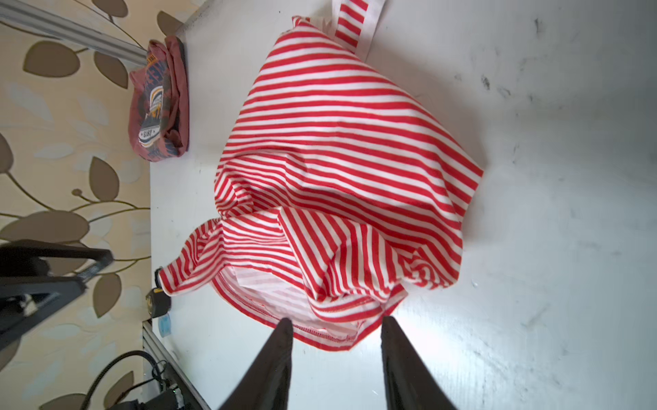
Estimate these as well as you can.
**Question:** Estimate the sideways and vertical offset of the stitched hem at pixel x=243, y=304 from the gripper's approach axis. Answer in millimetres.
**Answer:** Left by 122mm; down by 168mm.

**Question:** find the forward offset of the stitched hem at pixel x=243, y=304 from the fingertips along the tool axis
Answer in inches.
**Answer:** 6in.

